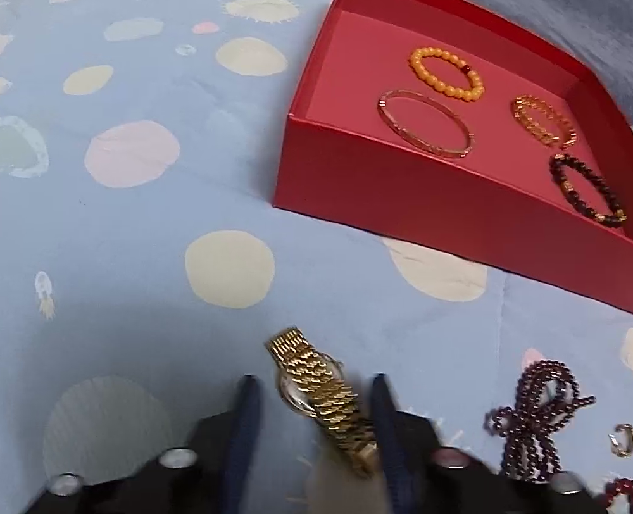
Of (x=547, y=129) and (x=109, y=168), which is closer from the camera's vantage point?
(x=109, y=168)

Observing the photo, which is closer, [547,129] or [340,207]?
[340,207]

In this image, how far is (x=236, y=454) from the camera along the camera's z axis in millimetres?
78

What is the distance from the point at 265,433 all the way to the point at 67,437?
2.69 inches

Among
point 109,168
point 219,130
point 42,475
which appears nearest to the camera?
point 42,475

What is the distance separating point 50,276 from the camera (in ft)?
0.418

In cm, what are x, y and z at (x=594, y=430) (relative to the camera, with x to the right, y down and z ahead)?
(13.3, 7.9, 13.6)

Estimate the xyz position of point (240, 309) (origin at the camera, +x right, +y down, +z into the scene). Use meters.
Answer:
(-0.027, 0.019, 0.137)

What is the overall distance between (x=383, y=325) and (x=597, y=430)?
122 mm

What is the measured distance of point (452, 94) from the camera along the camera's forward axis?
0.799ft

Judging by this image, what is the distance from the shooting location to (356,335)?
0.141 meters

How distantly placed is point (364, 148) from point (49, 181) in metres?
0.142

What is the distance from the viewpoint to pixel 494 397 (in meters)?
0.137

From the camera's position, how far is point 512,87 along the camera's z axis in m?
0.284

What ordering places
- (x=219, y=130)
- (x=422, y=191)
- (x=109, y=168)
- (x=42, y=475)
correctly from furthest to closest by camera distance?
(x=219, y=130)
(x=109, y=168)
(x=422, y=191)
(x=42, y=475)

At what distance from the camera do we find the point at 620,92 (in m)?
0.648

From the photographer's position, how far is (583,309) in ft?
0.561

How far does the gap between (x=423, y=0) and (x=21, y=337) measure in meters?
0.353

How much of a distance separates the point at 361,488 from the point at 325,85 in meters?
0.209

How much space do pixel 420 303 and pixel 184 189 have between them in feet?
0.362

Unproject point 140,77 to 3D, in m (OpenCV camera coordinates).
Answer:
(-0.104, -0.109, 0.199)

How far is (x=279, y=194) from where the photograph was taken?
0.155 meters

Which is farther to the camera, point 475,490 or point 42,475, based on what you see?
point 42,475
